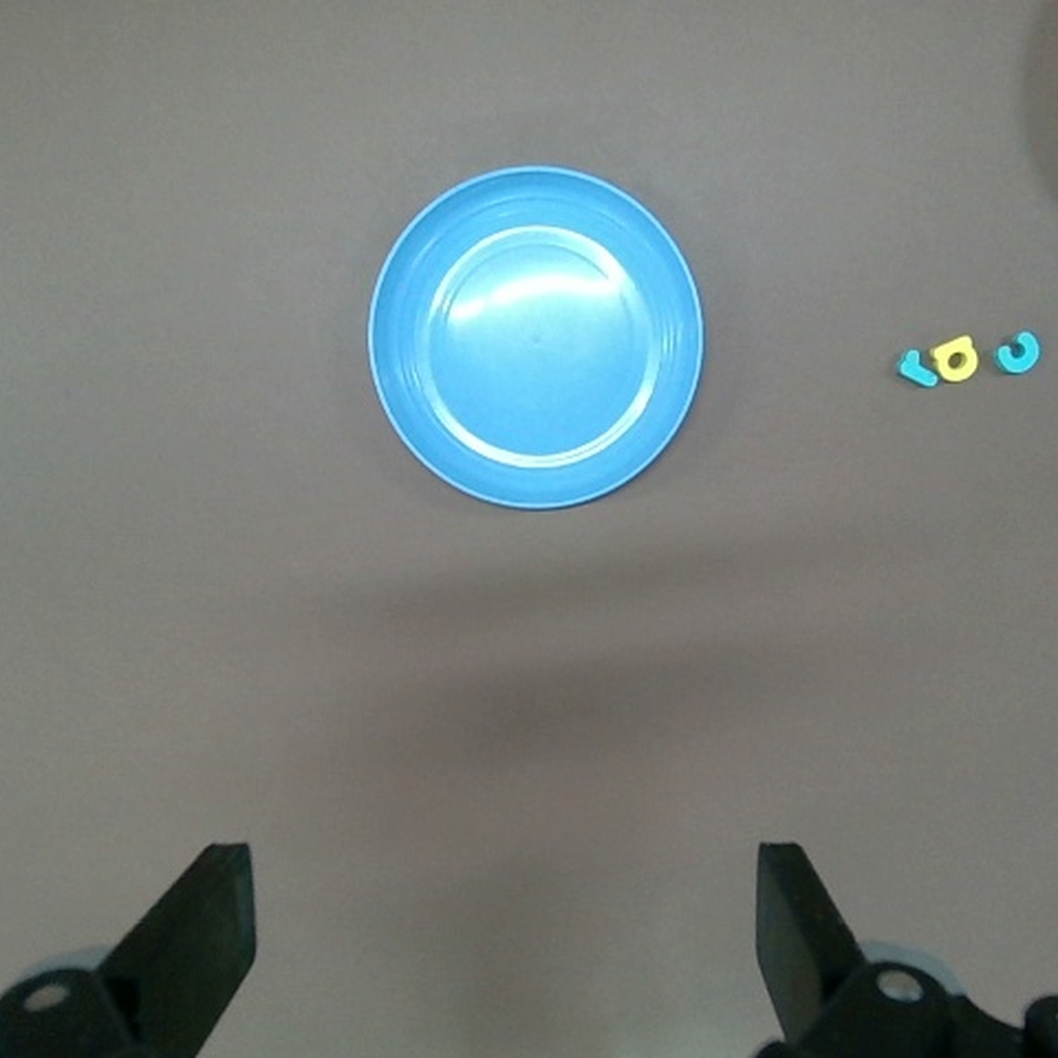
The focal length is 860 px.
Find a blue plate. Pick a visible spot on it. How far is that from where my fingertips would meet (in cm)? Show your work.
Where the fingertips would meet: pixel (508, 861), depth ≈ 16.4 cm
Blue plate: pixel (534, 314), depth ≈ 52.0 cm
Forward = object depth - fingertip depth = 52.0 - 16.4 = 35.6 cm
Right of the fingertips ≈ -0.7 cm
Down from the fingertips ≈ -19.9 cm
Total distance = sqrt(forward^2 + right^2 + down^2) = sqrt(35.6^2 + (-0.7)^2 + (-19.9)^2) = 40.8 cm
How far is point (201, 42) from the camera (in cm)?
49.7
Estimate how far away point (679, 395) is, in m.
0.519
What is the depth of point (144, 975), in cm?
11.4
